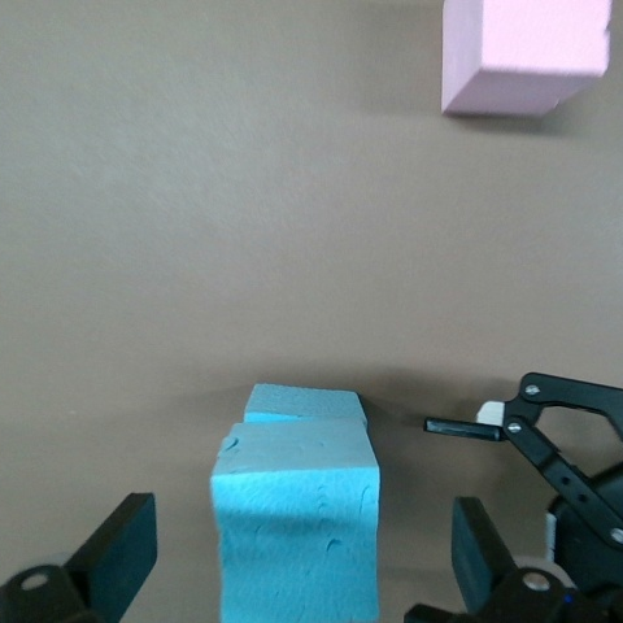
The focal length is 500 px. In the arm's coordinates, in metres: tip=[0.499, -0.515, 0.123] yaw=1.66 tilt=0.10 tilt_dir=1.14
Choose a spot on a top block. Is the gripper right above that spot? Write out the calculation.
Top block: pixel (297, 526)
Spot straight below the gripper: (305, 504)
Gap right in the image ≈ -0.004 m
Gap up in the image ≈ -0.008 m
Image right, in the arm's axes = (cos(yaw), sin(yaw)) = (cos(1.66), sin(1.66)) = (-0.089, 0.996)
Image up, in the arm's axes = (-sin(yaw), cos(yaw)) = (-0.996, -0.089)
Move = gap right × image right + gap up × image up = -0.004 × (-0.089, 0.996) + (-0.008) × (-0.996, -0.089) = (0.008, -0.003) m
Goal = tip + move = (0.499, -0.515) + (0.008, -0.003) = (0.507, -0.518) m
Distance to move = √(0.008² + (-0.003)²) = 0.009 m
Lined up (within 0.02 m)? 0.009 < 0.02, so yes
